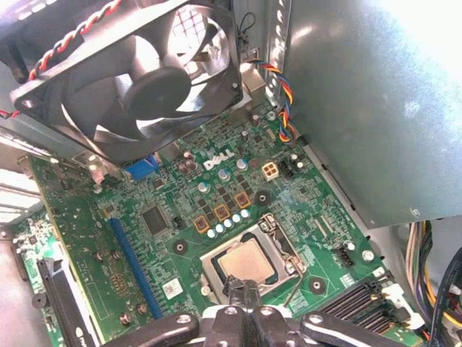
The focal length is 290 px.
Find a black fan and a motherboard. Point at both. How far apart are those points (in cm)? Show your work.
Black fan: pixel (124, 95), depth ≈ 13.8 cm
Motherboard: pixel (241, 206), depth ≈ 22.5 cm
Gap across the image ≈ 8.6 cm
Depth gap = 22.5 - 13.8 = 8.7 cm
Total distance = sqrt(gap across the image^2 + depth gap^2) = sqrt(8.6^2 + 8.7^2) = 12.2 cm
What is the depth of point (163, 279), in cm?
22.4
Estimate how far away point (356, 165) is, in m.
0.188
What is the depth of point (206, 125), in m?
0.252
